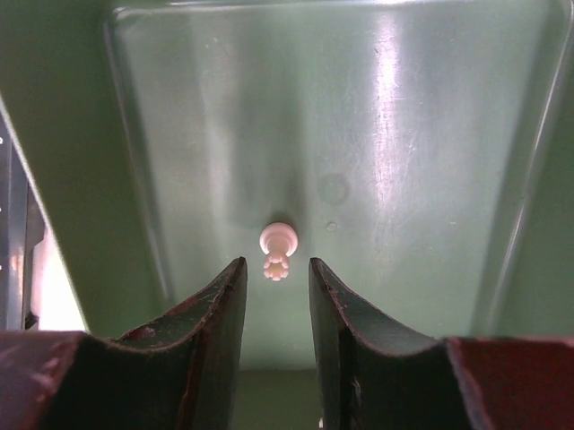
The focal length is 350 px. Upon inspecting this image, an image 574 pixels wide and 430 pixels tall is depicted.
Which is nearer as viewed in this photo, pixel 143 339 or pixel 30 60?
pixel 143 339

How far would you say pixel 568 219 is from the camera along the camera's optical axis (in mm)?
136

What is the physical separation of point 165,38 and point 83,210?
0.233ft

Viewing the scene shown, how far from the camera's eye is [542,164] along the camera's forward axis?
14.7 cm

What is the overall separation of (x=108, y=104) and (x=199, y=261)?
82 mm

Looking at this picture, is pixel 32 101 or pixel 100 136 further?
pixel 100 136

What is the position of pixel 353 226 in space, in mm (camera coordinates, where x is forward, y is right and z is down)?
(166, 32, 4)

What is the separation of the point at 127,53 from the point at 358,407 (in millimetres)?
143

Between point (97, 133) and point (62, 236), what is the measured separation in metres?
0.042

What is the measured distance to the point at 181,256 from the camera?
0.574ft

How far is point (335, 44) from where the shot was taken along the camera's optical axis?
0.435 feet

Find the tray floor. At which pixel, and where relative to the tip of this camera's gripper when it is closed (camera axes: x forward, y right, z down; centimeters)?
[404, 179], offset (0.6, 5.6, -3.7)

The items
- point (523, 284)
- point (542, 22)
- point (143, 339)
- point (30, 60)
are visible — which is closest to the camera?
point (143, 339)

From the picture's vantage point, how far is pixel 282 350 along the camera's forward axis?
20.2 centimetres

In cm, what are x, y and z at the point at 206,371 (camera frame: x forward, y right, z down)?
(6.8, -1.5, 3.0)

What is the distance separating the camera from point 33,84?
97mm

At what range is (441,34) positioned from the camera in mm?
130

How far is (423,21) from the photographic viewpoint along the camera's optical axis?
12.8cm
